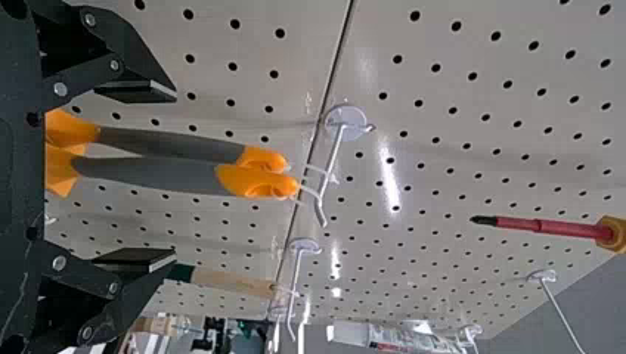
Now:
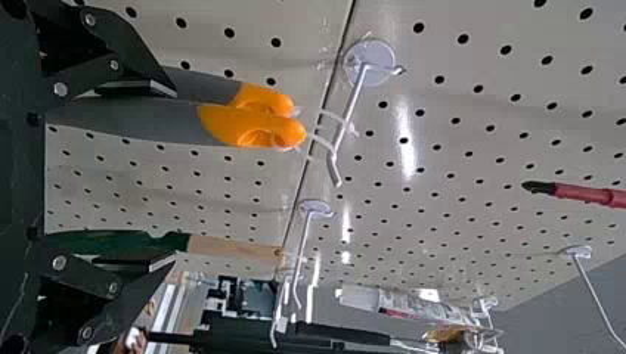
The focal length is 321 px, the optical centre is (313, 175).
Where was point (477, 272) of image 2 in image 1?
[458, 300]
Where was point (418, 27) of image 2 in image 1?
[382, 95]
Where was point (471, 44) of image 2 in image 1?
[425, 107]
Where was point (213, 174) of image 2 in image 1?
[212, 219]
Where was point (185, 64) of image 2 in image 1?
[192, 127]
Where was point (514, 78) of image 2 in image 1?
[463, 132]
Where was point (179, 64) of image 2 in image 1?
[187, 127]
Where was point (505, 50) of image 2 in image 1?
[452, 111]
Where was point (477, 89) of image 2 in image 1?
[435, 140]
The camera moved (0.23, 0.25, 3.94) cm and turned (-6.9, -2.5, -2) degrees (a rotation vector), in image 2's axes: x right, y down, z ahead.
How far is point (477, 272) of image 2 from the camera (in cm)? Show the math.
Match in image 1: (458, 300)
Lens distortion: small
With the camera's turn undone = (458, 300) rotated by (6.9, 2.5, 2) degrees = (465, 264)
Shift in x = 465 - 477 = -12 px
Pixels from centre = 465 - 313 = 152 px
Depth = (focal length * move right - pixels from centre * move ahead) / shift = (321 * 0.23 - 152 * 3.94) / (-12) = (73.83 - 598.88) / (-12) = -525.05 / (-12) = 43.8 cm
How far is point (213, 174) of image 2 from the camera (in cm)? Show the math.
Match in image 1: (212, 219)
Lens distortion: small
With the camera's turn undone = (212, 219) rotated by (6.9, 2.5, 2) degrees = (227, 177)
Shift in x = 227 - 213 = 14 px
Pixels from centre = 227 - 313 = -86 px
Depth = (focal length * move right - pixels from centre * move ahead) / shift = (321 * 0.23 - (-86) * 3.94) / 14 = (73.83 - (-338.84)) / 14 = 412.67 / 14 = 29.5 cm
